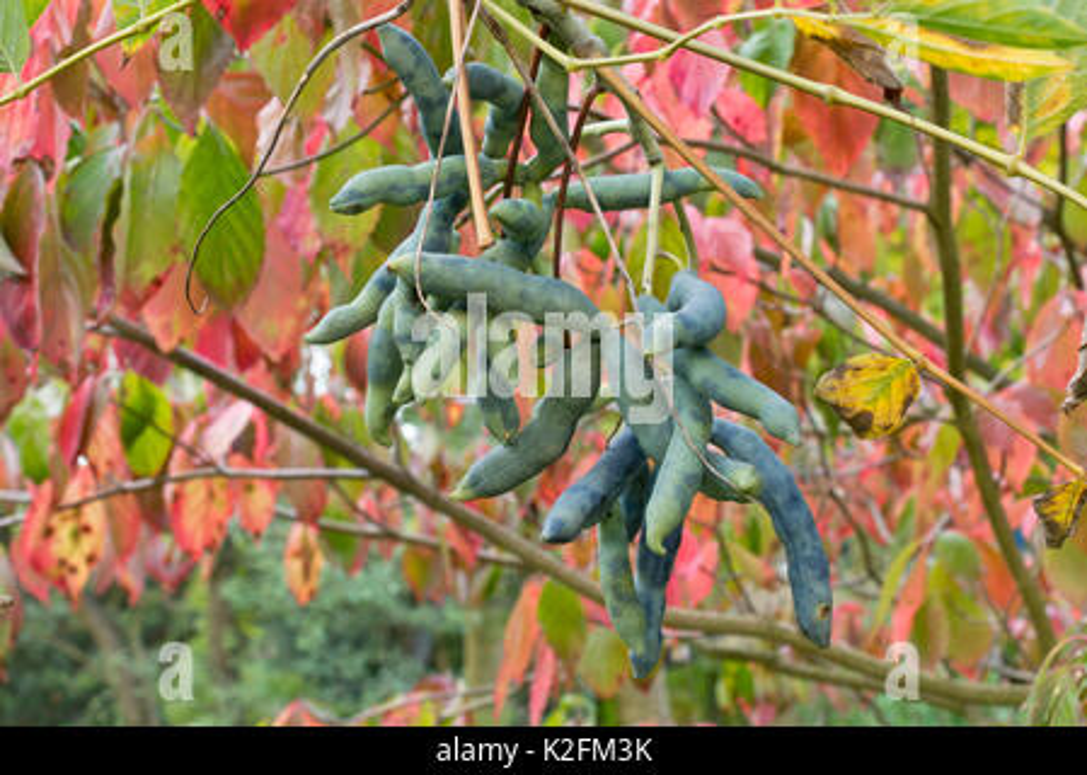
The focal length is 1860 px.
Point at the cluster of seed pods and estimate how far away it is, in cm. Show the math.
Pixel: (516, 286)
Endpoints: (381, 30), (821, 645)
Size in pixels = sqrt((821 - 381)^2 + (645 - 30)^2) = 756 px
True size: about 25.1 cm
Distance = focal length * true size / size in pixels = 1860 * 25.1 / 756 = 61.8 cm
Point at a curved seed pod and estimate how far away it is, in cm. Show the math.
Pixel: (788, 529)
Endpoints: (742, 427), (829, 643)
Size in pixels = sqrt((829 - 742)^2 + (643 - 427)^2) = 233 px
True size: about 7.6 cm
Distance = focal length * true size / size in pixels = 1860 * 7.6 / 233 = 60.7 cm
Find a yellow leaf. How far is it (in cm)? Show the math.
Pixel: (945, 49)
Endpoints: (795, 20), (1071, 69)
Size in pixels = sqrt((1071 - 795)^2 + (69 - 20)^2) = 280 px
True size: about 9.1 cm
Distance = focal length * true size / size in pixels = 1860 * 9.1 / 280 = 60.5 cm
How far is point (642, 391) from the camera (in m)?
0.60
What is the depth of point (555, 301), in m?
0.60
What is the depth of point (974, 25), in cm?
61.2
